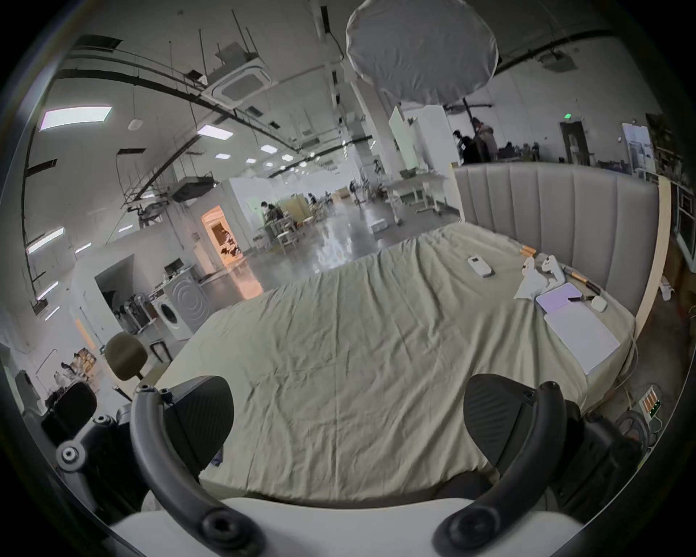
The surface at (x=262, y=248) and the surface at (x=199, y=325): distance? 4.59 meters
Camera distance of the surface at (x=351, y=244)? 3.47 meters
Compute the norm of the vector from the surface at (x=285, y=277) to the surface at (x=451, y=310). 3.00 meters
